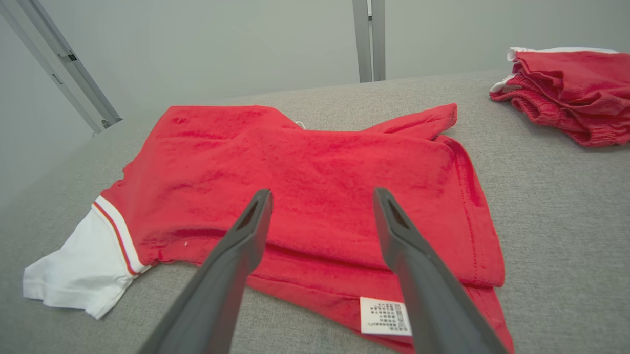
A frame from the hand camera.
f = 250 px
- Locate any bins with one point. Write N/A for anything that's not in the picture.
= N/A
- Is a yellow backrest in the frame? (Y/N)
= N
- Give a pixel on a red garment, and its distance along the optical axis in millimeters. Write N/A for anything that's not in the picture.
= (318, 181), 223 mm
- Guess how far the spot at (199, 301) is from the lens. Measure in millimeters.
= 60
